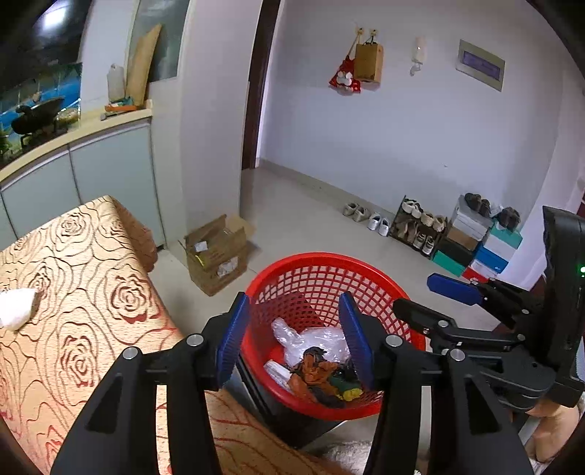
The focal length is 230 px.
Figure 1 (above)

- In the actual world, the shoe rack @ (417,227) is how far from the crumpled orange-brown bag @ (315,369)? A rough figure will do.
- 5 feet
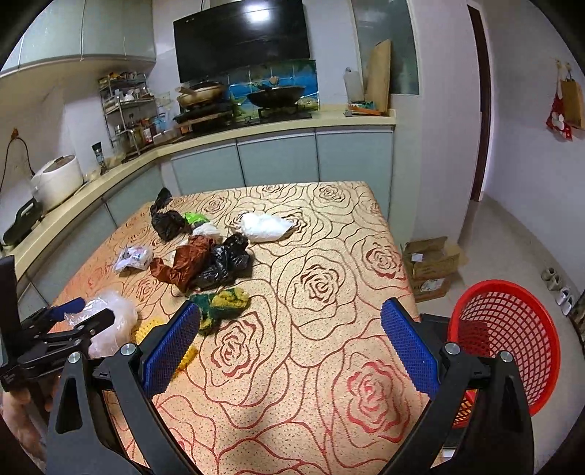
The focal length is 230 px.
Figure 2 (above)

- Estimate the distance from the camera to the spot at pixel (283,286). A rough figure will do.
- 1 foot
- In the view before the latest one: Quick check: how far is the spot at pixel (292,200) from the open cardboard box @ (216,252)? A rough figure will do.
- 3 feet
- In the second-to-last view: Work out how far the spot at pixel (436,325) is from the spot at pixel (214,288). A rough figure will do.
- 3 feet
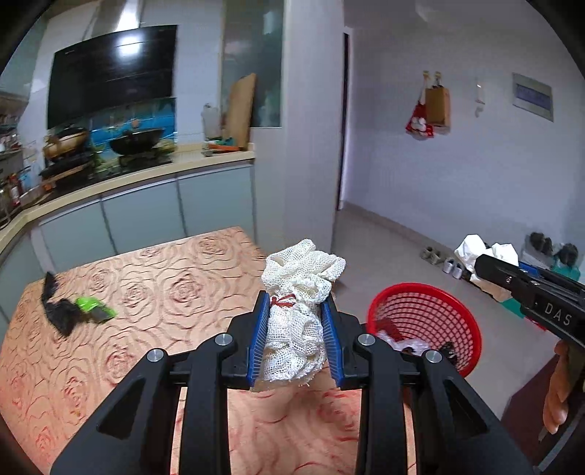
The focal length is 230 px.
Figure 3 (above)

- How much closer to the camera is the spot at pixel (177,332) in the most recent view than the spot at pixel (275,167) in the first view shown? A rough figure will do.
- 6 feet
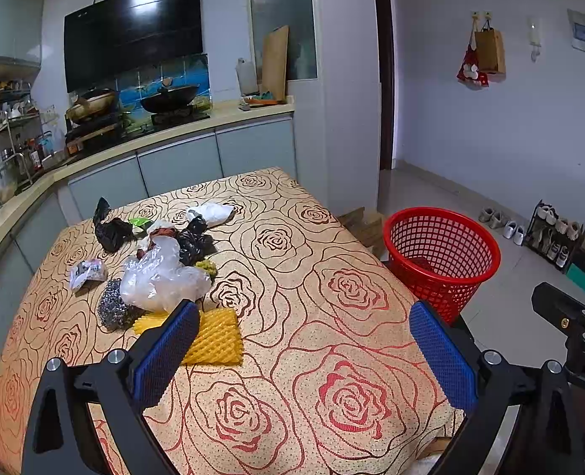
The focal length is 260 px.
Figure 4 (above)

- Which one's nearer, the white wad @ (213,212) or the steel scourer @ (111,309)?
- The steel scourer
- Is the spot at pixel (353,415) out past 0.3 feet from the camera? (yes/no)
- Yes
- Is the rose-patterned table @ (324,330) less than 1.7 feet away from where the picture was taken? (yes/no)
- Yes
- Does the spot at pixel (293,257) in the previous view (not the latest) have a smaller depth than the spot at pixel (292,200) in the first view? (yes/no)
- Yes
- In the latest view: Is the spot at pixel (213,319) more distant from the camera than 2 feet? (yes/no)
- No
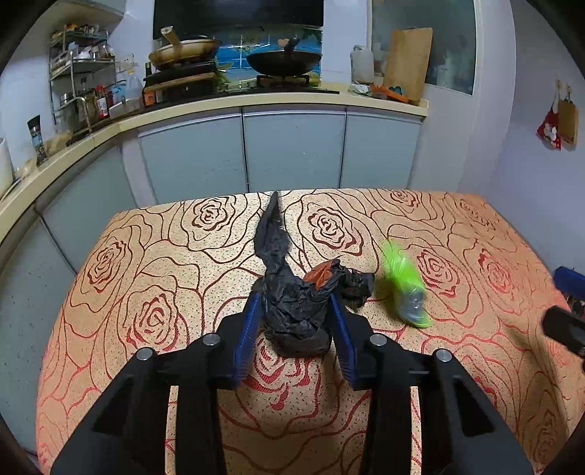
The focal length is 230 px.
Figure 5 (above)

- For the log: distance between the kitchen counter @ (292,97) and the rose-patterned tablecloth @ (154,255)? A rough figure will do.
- 2 feet
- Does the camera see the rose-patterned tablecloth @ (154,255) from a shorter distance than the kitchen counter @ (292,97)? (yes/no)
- Yes
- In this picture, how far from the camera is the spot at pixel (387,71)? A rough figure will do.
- 3 feet
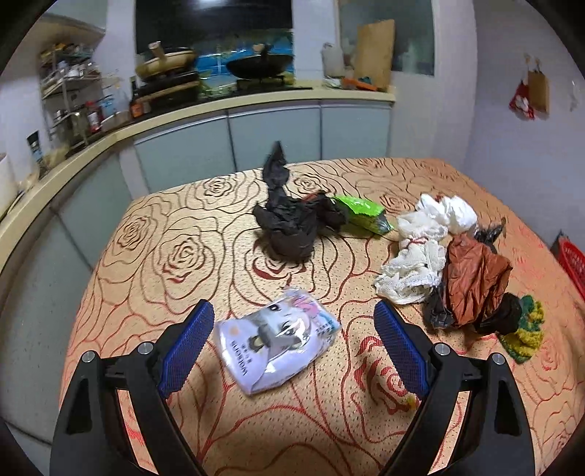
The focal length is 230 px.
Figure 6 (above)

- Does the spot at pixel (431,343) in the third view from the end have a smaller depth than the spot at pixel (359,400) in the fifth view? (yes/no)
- Yes
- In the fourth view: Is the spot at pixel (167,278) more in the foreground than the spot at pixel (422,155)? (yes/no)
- Yes
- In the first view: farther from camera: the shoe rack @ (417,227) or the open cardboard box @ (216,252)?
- The shoe rack
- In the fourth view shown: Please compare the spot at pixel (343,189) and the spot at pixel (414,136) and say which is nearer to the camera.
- The spot at pixel (343,189)
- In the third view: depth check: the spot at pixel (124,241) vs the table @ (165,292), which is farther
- The spot at pixel (124,241)
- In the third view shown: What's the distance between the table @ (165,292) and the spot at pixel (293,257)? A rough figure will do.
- 1 foot
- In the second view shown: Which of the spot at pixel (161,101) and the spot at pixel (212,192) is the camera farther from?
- The spot at pixel (161,101)
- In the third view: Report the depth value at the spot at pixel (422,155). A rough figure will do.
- 5 feet
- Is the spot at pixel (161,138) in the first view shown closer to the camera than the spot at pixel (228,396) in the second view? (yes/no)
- No
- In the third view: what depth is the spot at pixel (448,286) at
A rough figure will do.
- 4 feet
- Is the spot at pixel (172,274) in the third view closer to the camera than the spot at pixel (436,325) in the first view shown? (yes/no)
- No
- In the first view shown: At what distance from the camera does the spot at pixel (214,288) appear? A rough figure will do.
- 3 feet
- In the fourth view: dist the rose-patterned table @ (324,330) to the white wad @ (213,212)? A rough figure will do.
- 1 foot
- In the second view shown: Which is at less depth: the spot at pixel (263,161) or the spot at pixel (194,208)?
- The spot at pixel (194,208)
